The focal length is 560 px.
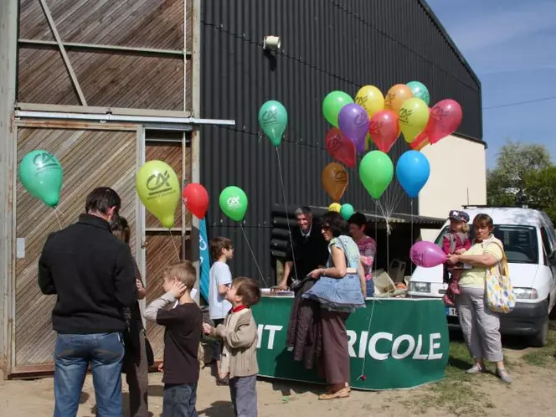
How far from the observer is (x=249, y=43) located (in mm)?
9433

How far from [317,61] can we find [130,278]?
8575 mm

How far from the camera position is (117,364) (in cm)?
360

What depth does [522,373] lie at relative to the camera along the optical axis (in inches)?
254

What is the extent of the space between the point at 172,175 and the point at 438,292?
409 cm

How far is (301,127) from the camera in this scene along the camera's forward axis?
10.7 m

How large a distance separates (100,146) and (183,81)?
4.42ft

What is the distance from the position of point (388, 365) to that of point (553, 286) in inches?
169

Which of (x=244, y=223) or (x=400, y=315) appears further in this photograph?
(x=244, y=223)

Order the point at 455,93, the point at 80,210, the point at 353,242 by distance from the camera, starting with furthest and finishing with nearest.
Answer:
the point at 455,93 → the point at 80,210 → the point at 353,242

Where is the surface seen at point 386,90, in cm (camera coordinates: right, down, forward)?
(270, -293, 1403)

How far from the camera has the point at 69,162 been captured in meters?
6.60

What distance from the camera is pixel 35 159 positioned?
5.27 meters

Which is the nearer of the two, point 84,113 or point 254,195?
point 84,113

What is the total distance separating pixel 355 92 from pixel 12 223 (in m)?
8.30

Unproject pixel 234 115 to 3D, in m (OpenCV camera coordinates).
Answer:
(-0.72, -1.51, 9.15)

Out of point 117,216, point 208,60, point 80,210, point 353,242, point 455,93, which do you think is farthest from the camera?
point 455,93

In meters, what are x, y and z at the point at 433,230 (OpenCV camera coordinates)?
(4.72, 0.67, 17.15)

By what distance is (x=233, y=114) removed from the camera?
9.13 metres

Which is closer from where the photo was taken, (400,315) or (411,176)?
(400,315)

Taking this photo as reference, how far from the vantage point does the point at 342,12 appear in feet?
39.8

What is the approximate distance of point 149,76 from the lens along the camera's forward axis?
7.08 meters

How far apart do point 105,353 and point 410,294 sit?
5309mm
